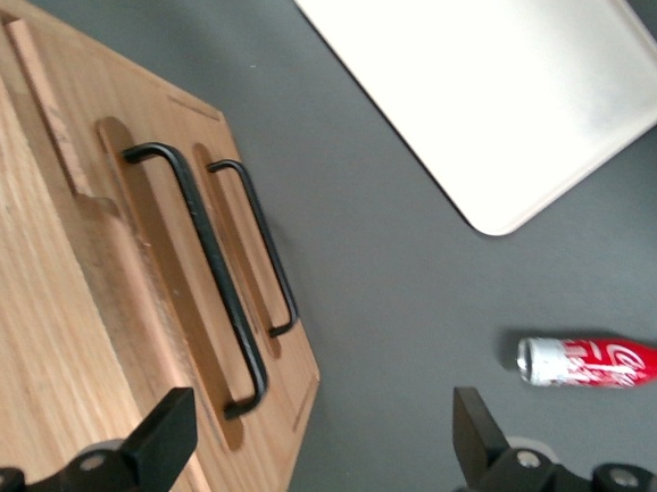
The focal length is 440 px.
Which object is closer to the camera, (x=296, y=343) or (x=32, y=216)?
(x=32, y=216)

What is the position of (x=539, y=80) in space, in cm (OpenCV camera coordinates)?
(23.2, -18.3, 46.9)

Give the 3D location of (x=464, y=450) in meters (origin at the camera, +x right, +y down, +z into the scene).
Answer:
(0.038, 0.058, 0.122)

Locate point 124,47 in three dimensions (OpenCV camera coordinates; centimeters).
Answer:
(-23.7, -23.1, 51.5)

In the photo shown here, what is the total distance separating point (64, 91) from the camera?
0.709ft

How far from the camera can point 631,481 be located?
84 mm

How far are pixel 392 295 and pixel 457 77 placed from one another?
0.850 feet

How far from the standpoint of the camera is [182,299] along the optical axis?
0.843 feet

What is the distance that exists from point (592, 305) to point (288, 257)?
0.362m

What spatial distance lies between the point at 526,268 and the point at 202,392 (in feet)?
1.300

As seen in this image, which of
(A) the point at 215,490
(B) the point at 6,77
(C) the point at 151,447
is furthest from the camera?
(A) the point at 215,490

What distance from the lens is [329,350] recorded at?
1.771ft

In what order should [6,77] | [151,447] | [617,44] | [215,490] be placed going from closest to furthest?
1. [151,447]
2. [6,77]
3. [215,490]
4. [617,44]

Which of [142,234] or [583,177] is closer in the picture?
[142,234]

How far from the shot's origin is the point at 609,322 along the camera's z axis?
495 mm

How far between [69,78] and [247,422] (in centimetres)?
22.9

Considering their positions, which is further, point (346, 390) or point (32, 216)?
point (346, 390)

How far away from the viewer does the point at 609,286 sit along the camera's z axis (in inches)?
19.29

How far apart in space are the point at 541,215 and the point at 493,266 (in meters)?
0.079

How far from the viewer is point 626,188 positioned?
18.66 inches

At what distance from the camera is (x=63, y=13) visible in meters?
0.516

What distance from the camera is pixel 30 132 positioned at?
0.194 metres

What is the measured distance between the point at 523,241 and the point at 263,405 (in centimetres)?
34.2
